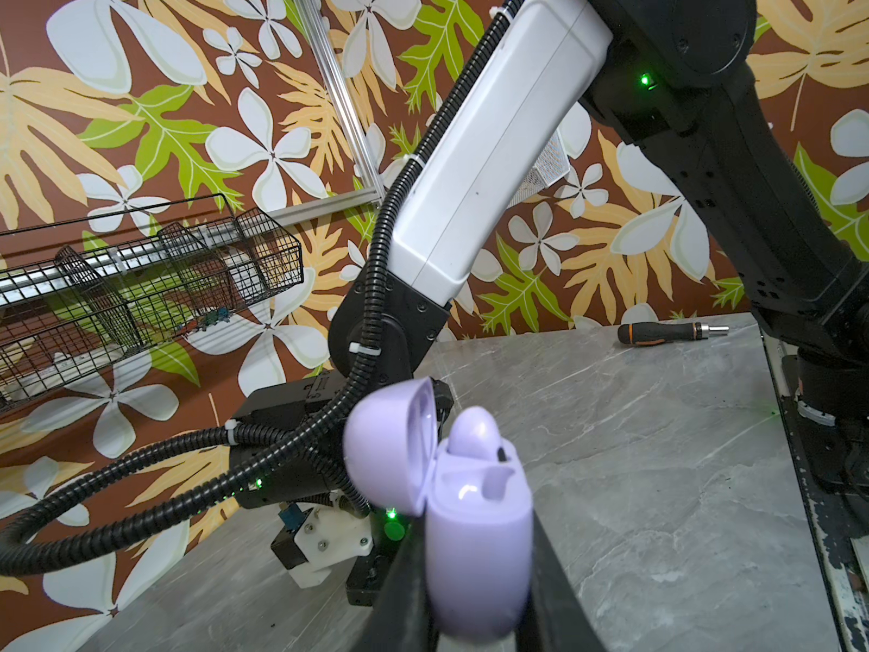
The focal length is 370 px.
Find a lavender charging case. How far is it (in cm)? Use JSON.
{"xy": [440, 487], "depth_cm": 7.3}
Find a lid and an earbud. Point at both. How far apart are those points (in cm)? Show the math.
Lid: at (390, 428), depth ≈ 7.5 cm
Earbud: at (470, 424), depth ≈ 8.8 cm
Offset in the image plane ≈ 1.6 cm
Depth offset = 8.8 - 7.5 = 1.3 cm
Straight-line distance = √(offset in the image plane² + depth offset²) = √(1.6² + 1.3²) = 2.1 cm
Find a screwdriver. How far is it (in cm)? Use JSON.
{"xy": [647, 333], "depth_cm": 59.6}
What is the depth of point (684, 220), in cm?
62.5
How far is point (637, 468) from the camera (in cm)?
39.6
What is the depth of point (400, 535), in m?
0.27
